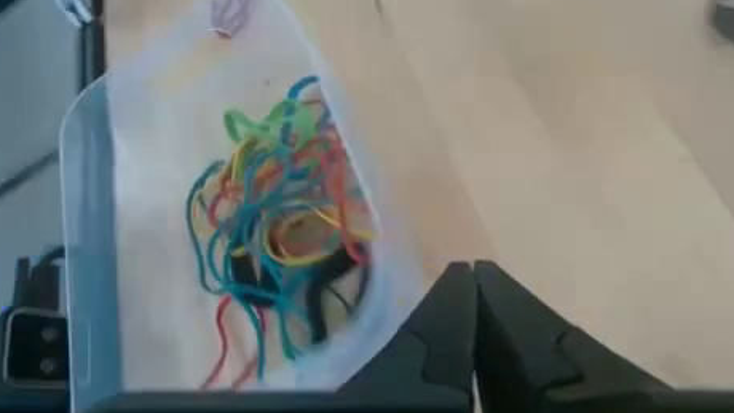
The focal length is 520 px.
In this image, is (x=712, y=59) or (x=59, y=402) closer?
(x=712, y=59)

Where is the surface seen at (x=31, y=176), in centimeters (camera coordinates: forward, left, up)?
(44.5, 26.8, 2.4)

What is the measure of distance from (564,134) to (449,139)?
59 millimetres

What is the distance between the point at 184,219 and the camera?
34.0 cm

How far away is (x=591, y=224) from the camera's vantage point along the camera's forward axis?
219 millimetres

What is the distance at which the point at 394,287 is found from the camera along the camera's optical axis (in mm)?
241

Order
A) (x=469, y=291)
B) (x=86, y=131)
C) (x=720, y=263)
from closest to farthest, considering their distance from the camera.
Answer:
(x=469, y=291)
(x=720, y=263)
(x=86, y=131)

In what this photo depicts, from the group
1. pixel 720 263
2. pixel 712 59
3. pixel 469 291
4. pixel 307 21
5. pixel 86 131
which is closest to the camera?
pixel 469 291

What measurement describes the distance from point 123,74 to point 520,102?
1.077 ft

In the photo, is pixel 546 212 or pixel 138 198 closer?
pixel 546 212

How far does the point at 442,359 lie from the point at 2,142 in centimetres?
53.9

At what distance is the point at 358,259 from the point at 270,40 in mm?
191

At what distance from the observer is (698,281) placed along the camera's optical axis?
0.191 meters

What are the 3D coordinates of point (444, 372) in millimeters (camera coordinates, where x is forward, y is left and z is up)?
(62, -9, -20)

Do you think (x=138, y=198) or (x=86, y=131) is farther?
(x=86, y=131)

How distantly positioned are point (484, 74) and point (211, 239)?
0.182 m

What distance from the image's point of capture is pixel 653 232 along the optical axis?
205mm

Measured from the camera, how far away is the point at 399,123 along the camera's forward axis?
0.945 ft

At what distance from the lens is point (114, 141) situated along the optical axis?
1.335 ft

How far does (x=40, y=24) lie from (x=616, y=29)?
527mm

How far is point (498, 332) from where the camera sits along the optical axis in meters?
0.077

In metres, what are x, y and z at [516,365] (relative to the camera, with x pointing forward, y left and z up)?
(0.069, -0.021, -0.022)

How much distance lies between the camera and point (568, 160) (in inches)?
9.21
